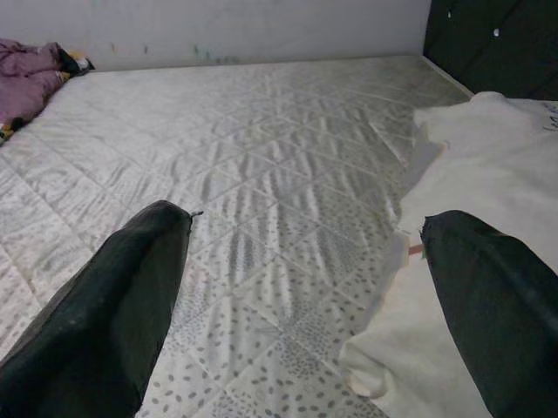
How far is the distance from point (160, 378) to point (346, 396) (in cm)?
20.5

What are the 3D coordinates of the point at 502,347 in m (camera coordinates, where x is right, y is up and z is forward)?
(0.044, -0.028, 0.070)

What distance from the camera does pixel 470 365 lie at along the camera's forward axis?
3.23 inches

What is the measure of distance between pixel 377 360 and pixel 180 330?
0.239 meters

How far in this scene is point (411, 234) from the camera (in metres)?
0.414

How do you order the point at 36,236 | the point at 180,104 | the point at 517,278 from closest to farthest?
1. the point at 517,278
2. the point at 36,236
3. the point at 180,104

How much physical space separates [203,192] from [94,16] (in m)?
0.968

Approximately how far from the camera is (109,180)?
72.0cm

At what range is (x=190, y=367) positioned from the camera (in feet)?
1.326

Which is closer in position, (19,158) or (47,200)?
(47,200)

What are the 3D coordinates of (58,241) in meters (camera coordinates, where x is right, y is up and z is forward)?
(-0.363, -0.057, 0.582)

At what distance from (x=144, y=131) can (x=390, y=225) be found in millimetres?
647

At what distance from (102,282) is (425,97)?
3.522ft

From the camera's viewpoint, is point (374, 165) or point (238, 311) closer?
point (238, 311)

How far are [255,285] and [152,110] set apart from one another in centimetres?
70.9

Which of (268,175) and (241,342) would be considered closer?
(241,342)

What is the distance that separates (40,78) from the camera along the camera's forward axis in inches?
44.86

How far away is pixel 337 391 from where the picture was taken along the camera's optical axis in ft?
1.240

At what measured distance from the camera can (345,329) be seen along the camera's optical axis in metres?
0.436

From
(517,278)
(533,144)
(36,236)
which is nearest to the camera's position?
(517,278)

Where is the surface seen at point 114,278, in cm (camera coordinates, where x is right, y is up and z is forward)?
(-2.9, -1.2, 6.2)

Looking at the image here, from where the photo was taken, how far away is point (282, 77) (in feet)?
3.820

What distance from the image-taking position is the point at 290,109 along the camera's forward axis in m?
0.961
